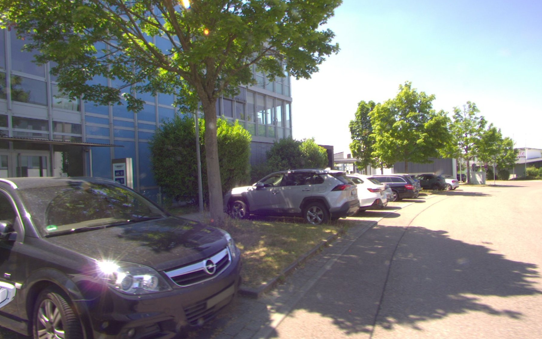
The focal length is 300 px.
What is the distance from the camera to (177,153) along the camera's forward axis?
12.1 metres

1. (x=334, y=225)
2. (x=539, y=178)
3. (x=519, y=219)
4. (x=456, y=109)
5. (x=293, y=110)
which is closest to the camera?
(x=334, y=225)

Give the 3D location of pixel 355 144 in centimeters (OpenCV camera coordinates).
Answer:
(829, -230, 2885)

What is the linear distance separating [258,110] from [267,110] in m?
1.24

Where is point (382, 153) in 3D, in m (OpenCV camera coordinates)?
(9.52, -1.34, 24.93)

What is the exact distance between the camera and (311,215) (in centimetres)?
850

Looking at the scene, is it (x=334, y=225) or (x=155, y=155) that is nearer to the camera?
(x=334, y=225)

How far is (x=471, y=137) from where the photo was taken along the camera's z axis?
33.4 metres

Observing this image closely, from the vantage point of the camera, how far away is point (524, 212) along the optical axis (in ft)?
40.7

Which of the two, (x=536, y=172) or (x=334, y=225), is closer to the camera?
(x=334, y=225)

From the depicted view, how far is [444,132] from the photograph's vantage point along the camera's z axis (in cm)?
2204

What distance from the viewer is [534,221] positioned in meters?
9.82

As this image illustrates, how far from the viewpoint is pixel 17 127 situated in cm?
1184

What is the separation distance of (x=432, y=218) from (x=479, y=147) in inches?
1280

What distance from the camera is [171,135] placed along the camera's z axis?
12.2m

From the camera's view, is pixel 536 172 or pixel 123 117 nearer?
pixel 123 117

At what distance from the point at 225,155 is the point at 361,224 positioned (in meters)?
6.83

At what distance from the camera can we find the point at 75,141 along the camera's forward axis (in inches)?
411

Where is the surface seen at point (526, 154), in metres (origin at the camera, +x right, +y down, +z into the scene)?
(45.87, -2.55, 52.09)

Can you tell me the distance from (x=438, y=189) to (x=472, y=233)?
19877 mm

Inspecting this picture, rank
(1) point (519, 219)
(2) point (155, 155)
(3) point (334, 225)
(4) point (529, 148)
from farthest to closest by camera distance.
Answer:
(4) point (529, 148)
(2) point (155, 155)
(1) point (519, 219)
(3) point (334, 225)

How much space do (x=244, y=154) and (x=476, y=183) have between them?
119 ft

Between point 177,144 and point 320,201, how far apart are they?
6.79m
